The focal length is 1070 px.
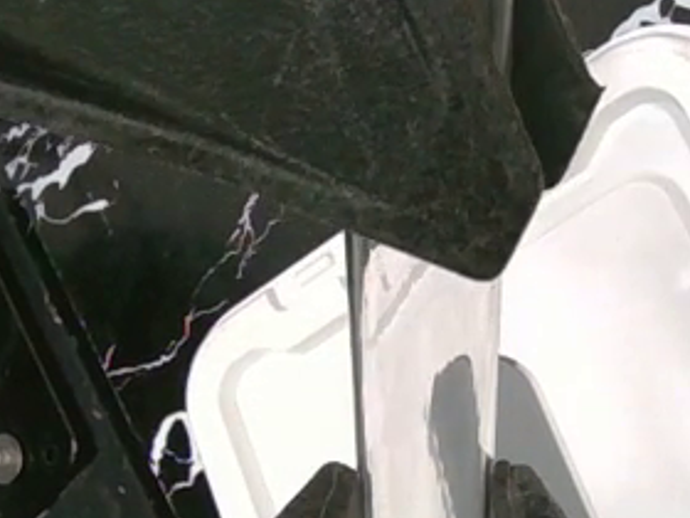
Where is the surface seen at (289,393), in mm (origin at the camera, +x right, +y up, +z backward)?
(-17, -44, -347)

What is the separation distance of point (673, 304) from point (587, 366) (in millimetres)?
29

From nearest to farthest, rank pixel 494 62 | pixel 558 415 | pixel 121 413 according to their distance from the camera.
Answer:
pixel 494 62
pixel 558 415
pixel 121 413

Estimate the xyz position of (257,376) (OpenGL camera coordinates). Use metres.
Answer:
(-0.028, -0.039, -0.356)

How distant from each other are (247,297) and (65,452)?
10.2cm

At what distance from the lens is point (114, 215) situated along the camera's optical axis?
1.396 feet

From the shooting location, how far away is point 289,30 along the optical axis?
0.10 m

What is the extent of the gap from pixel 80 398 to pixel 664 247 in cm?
24.2

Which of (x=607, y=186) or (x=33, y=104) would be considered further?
(x=607, y=186)

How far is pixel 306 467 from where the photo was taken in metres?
0.34

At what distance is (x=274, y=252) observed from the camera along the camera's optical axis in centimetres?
37.5

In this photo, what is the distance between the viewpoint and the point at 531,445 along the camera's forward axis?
11.47 inches

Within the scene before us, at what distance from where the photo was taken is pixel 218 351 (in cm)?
36.3

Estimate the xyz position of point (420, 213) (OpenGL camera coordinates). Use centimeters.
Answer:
(0.7, 0.4, -10.1)

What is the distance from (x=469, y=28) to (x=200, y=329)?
0.31 m

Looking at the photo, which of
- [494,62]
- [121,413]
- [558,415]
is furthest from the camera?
[121,413]

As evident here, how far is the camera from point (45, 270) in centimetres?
44.8

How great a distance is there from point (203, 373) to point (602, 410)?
14.3 centimetres

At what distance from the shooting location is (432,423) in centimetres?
13.8

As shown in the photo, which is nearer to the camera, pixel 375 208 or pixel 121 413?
pixel 375 208

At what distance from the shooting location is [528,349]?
0.30 m

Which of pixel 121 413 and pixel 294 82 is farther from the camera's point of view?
pixel 121 413
